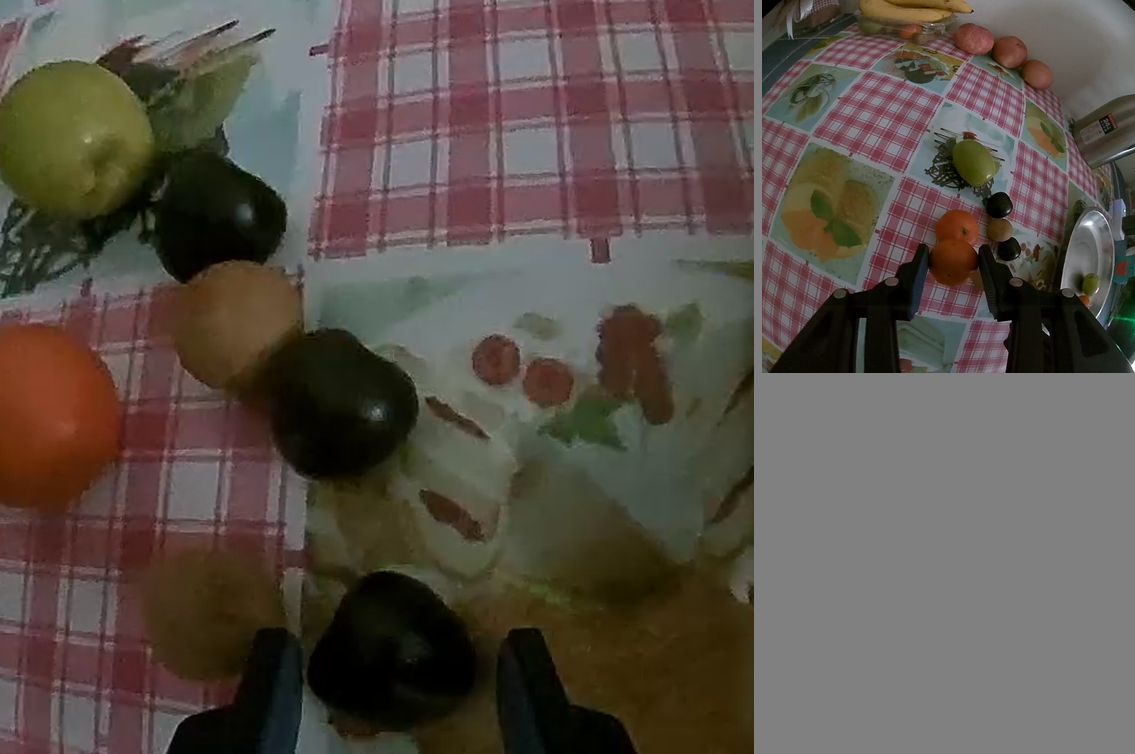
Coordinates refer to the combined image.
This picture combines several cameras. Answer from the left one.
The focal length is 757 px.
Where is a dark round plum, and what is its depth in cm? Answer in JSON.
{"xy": [391, 646], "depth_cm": 12.0}
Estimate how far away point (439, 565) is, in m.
0.135
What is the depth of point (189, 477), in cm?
15.3
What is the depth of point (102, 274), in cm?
17.3
